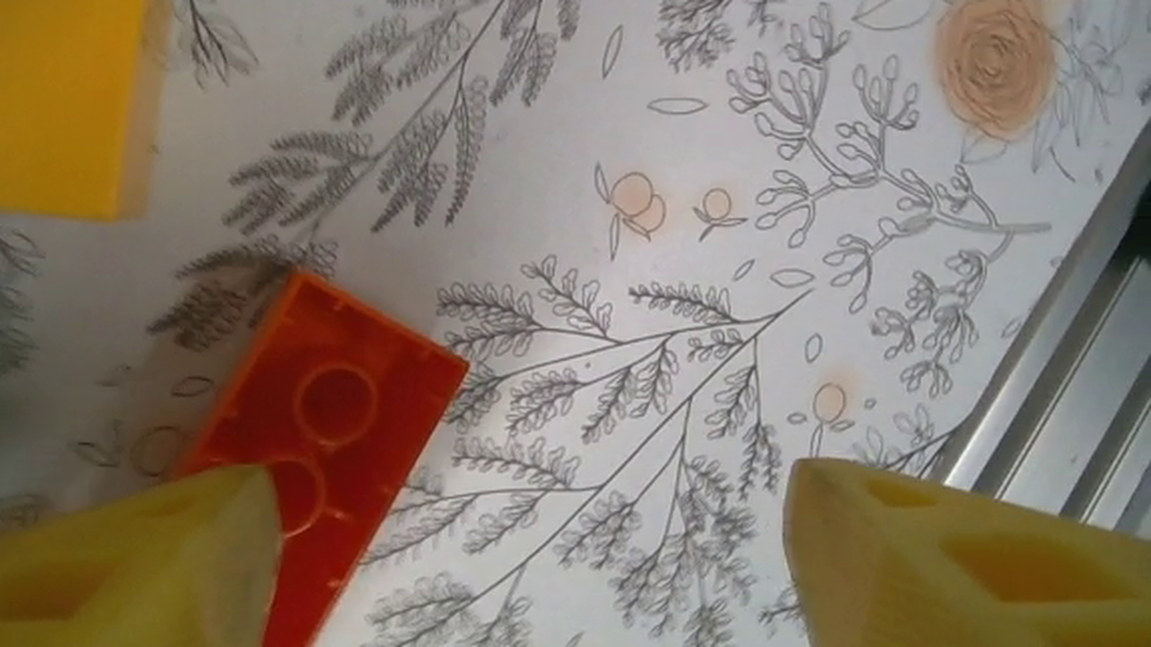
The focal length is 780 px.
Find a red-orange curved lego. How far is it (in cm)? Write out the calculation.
Location: (303, 411)
Endpoints: (200, 432), (373, 532)
Span in pixels = √((373 − 200)² + (532 − 432)²) = 200 px
Real span ≈ 3.2 cm
Depth = focal length × real span ÷ span in pixels = 780 × 3.2 ÷ 200 = 12.5 cm
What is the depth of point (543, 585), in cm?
15.6
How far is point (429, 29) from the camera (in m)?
0.15
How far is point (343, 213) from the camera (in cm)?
14.3
